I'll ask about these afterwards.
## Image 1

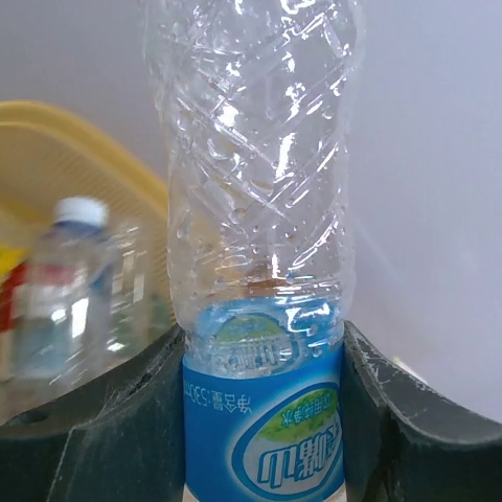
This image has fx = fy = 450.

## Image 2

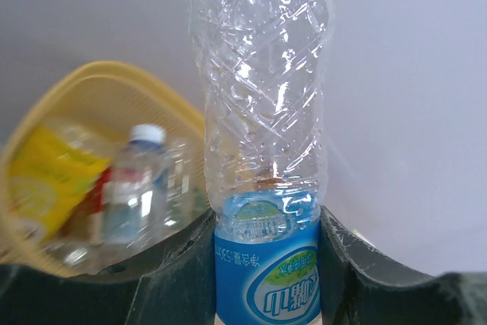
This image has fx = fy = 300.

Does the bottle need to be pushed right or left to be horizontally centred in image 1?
right
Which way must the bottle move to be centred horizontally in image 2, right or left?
right
